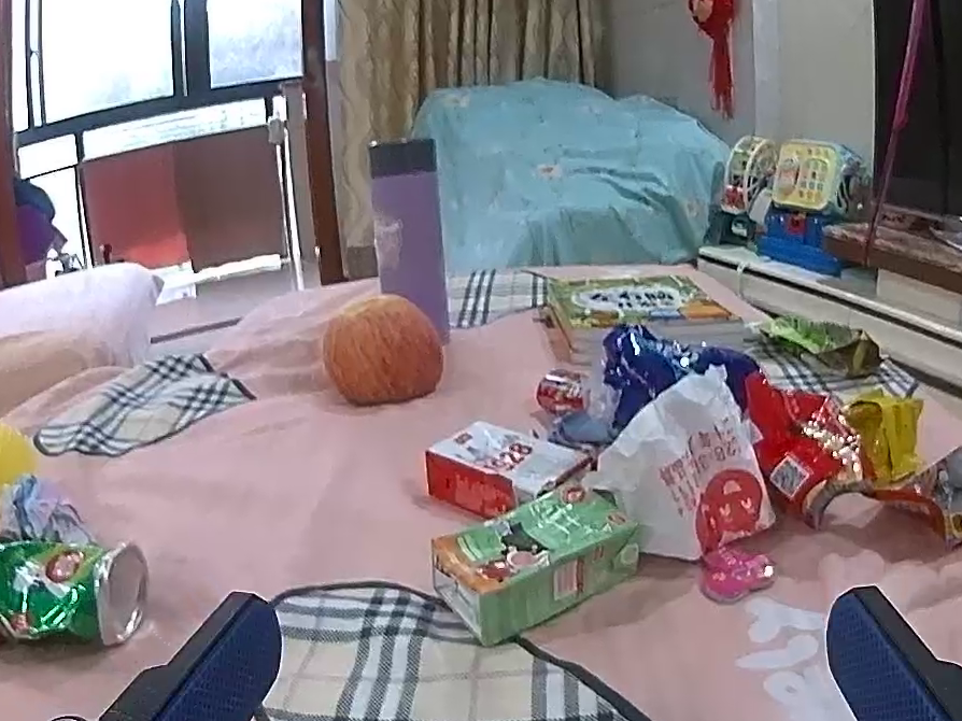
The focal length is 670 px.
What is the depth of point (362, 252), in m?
2.488
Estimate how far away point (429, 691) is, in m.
0.245
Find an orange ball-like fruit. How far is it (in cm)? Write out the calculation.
Location: (383, 351)
Endpoints: (321, 355), (445, 342)
Span in pixels = sqrt((445 - 321)^2 + (355 - 342)^2) = 125 px
Actual span: about 9.7 cm
Distance = focal length * actual span / span in pixels = 670 * 9.7 / 125 = 52.0 cm
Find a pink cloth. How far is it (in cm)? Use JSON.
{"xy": [388, 515], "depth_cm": 35.9}
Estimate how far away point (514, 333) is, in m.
0.644
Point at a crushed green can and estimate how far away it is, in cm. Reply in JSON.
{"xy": [66, 591], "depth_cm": 23.8}
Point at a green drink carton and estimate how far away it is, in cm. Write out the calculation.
Location: (539, 564)
Endpoints: (443, 600), (635, 525)
Span in pixels = sqrt((635 - 443)^2 + (600 - 525)^2) = 206 px
Actual span: about 9.1 cm
Distance = focal length * actual span / span in pixels = 670 * 9.1 / 206 = 29.6 cm
